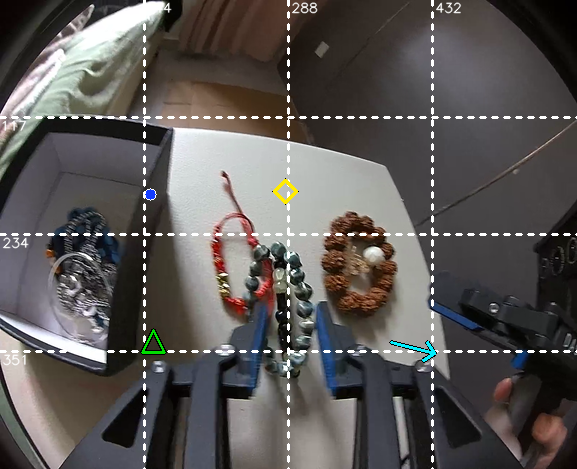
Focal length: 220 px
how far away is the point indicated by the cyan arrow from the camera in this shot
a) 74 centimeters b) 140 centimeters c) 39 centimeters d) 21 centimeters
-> d) 21 centimeters
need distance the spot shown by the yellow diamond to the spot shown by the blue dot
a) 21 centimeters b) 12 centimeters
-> b) 12 centimeters
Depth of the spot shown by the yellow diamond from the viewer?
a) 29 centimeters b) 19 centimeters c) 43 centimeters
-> b) 19 centimeters
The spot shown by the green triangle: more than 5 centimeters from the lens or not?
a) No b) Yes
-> b) Yes
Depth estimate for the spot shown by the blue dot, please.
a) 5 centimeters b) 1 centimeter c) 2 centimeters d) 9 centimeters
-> d) 9 centimeters
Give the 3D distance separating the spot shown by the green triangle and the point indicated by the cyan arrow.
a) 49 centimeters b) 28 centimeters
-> b) 28 centimeters
